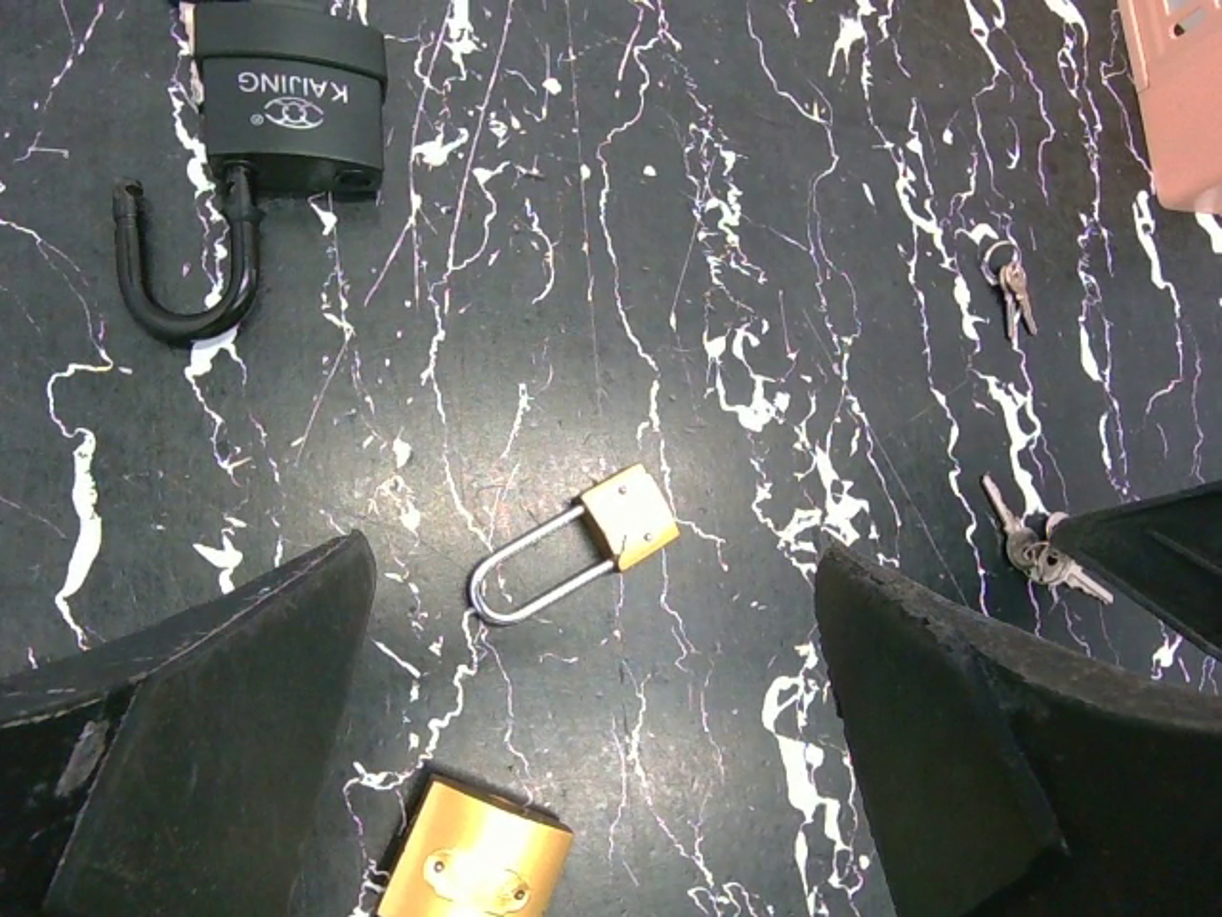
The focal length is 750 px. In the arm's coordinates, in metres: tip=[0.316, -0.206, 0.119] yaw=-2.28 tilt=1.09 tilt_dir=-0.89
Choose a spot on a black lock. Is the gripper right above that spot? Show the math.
Black lock: pixel (291, 75)
Spot straight below the gripper: (492, 577)
Gap right in the picture ≈ -0.072 m
Gap up in the picture ≈ 0.149 m
Picture right, in the arm's axes = (cos(yaw), sin(yaw)) = (cos(-2.28), sin(-2.28)) = (-0.651, -0.759)
Picture up, in the arm's axes = (-sin(yaw), cos(yaw)) = (0.759, -0.651)
Move = gap right × picture right + gap up × picture up = -0.072 × (-0.651, -0.759) + 0.149 × (0.759, -0.651) = (0.160, -0.042) m
New position = tip + move = (0.316, -0.206) + (0.160, -0.042) = (0.476, -0.248) m
Distance to move = √(0.160² + (-0.042)²) = 0.165 m
Lined up (within 0.02 m)? 0.165 ≥ 0.02, so no
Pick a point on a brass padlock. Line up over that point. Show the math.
Brass padlock: pixel (631, 516)
Spot straight below the gripper: (492, 577)
Gap right in the picture ≈ 0.045 m
Gap up in the picture ≈ 0.020 m
Picture right, in the arm's axes = (cos(yaw), sin(yaw)) = (cos(-2.28), sin(-2.28)) = (-0.651, -0.759)
Picture up, in the arm's axes = (-sin(yaw), cos(yaw)) = (0.759, -0.651)
Move = gap right × picture right + gap up × picture up = 0.045 × (-0.651, -0.759) + 0.020 × (0.759, -0.651) = (-0.014, -0.047) m
New position = tip + move = (0.316, -0.206) + (-0.014, -0.047) = (0.302, -0.253) m
Distance to move = √((-0.014)² + (-0.047)²) = 0.049 m
Already lined up (within 0.02 m)? 0.049 ≥ 0.02, so no
